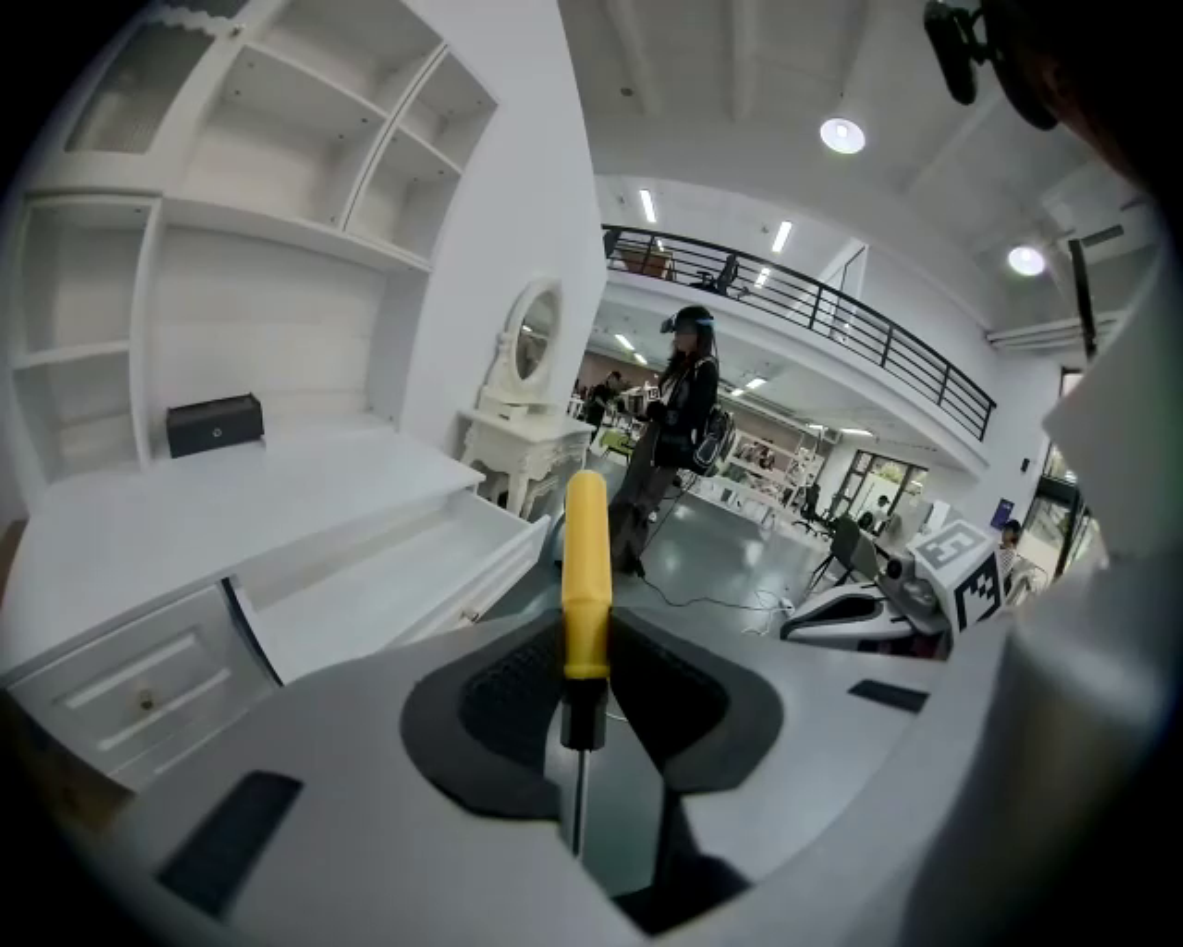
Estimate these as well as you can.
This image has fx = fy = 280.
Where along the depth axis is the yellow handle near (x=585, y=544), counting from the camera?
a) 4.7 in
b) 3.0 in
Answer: a
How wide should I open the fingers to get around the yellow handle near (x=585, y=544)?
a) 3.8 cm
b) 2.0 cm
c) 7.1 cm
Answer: b
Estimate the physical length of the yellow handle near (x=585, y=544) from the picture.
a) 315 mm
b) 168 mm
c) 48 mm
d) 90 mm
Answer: d
